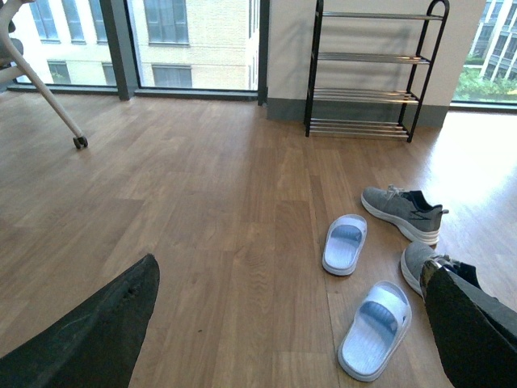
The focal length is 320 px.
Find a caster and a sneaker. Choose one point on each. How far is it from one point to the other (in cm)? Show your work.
Caster: at (79, 141), depth: about 140.1 cm
Sneaker: at (406, 209), depth: about 91.8 cm
Gap across the image: about 123.9 cm
Depth gap = 140.1 - 91.8 = 48.3 cm
Total distance = sqrt(gap across the image^2 + depth gap^2) = sqrt(123.9^2 + 48.3^2) = 133.0 cm
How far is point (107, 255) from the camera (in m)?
0.796
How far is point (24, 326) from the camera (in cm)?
62.8
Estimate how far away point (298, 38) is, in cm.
150.7
